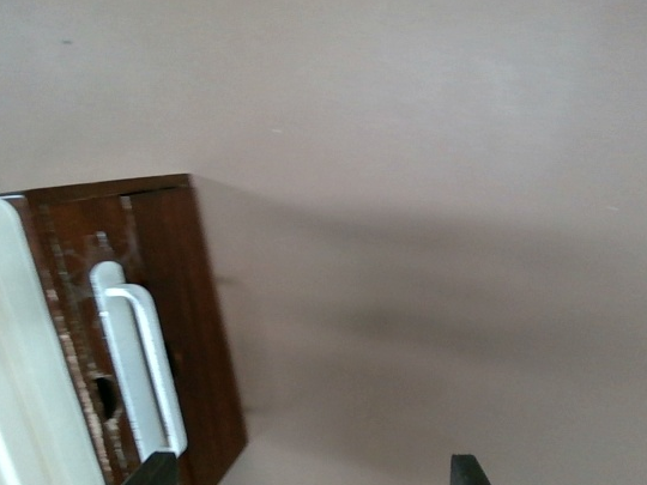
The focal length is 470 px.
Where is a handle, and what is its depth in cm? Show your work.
Location: (137, 359)
Endpoints: (114, 367), (166, 353)
Size in pixels = √((166 − 114)² + (367 − 353)²) = 54 px
True size ≈ 4.4 cm
Distance = focal length × true size / size in pixels = 470 × 4.4 / 54 = 38.3 cm
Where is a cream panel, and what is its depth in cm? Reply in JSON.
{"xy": [7, 390], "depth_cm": 31.7}
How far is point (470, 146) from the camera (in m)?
0.430
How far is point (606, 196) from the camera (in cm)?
41.3
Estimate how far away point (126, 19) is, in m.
0.477
